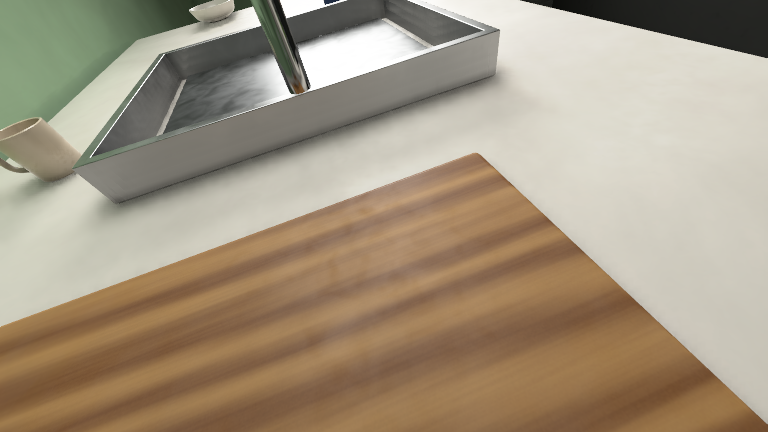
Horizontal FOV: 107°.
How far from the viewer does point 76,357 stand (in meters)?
0.27

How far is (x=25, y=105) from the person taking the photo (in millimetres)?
834

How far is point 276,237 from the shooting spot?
329 millimetres

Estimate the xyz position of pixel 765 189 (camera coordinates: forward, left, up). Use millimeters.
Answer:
(281, -374, 26)

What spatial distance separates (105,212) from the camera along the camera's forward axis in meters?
0.46

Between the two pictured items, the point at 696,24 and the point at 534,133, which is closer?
the point at 534,133

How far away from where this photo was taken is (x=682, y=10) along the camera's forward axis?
7.283ft

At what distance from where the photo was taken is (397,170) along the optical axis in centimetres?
40.0

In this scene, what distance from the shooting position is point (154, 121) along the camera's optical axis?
635 millimetres

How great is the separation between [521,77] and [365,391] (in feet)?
1.80

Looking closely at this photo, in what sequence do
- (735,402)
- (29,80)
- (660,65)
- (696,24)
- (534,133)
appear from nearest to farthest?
(735,402)
(534,133)
(660,65)
(29,80)
(696,24)

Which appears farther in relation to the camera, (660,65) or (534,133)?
(660,65)

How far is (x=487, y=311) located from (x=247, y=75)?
805mm

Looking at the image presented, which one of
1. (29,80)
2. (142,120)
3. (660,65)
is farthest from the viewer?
(29,80)

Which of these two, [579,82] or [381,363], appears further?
[579,82]

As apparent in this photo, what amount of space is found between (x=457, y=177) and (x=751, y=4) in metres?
3.11

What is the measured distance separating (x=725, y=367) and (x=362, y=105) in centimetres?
49.8

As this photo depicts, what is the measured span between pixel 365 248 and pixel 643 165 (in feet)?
1.09

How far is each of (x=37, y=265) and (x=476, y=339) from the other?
1.918 feet

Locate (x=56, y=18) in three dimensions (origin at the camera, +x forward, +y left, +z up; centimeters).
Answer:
(107.3, 122.8, 74.1)

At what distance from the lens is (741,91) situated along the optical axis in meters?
0.38

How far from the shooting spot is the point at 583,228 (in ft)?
0.94

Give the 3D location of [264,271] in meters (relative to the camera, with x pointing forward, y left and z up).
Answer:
(0.299, 0.125, -0.058)
